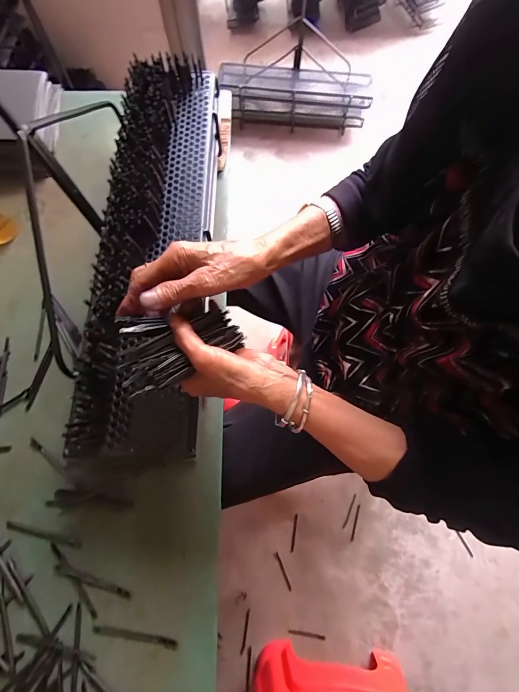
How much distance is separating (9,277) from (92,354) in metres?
0.272

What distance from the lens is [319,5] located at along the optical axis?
61.52 inches

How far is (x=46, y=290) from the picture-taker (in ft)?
1.655

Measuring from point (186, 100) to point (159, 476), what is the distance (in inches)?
22.78

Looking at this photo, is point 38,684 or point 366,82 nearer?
point 38,684

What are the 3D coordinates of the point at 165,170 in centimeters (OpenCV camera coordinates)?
(-14.0, -26.0, 46.3)

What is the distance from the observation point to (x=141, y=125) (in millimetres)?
443

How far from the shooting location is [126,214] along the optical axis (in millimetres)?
401

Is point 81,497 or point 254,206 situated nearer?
point 81,497

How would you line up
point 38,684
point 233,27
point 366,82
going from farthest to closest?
1. point 233,27
2. point 366,82
3. point 38,684

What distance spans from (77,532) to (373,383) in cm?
43.6

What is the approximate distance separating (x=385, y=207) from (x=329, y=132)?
4.181 ft

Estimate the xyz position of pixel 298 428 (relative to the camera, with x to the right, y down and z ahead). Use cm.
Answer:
(3.9, 8.3, 31.5)

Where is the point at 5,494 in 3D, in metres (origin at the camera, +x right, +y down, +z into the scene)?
(-0.346, 0.202, 0.426)

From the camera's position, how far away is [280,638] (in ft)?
2.847

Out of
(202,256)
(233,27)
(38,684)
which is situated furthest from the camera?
(233,27)

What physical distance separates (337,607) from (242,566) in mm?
294

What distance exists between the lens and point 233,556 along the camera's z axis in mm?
896

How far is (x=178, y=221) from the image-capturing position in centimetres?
44.4

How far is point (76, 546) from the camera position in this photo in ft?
1.337

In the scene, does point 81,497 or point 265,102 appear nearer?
point 81,497

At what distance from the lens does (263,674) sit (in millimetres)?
814

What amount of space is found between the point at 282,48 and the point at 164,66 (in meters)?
1.081
